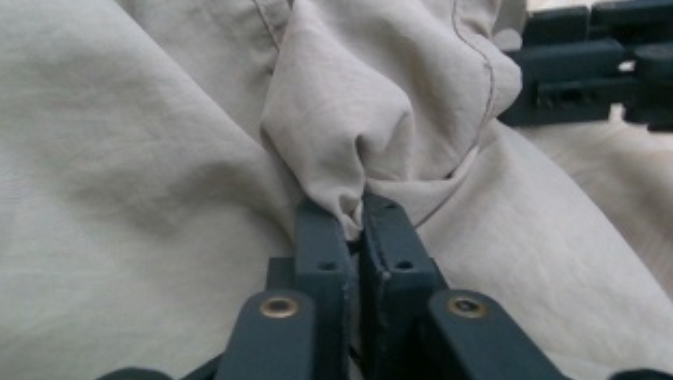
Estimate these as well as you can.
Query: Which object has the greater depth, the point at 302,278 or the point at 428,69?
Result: The point at 428,69.
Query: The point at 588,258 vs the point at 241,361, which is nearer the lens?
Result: The point at 241,361.
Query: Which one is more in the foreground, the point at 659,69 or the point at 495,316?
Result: The point at 495,316.
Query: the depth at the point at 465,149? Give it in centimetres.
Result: Around 13.0 centimeters.
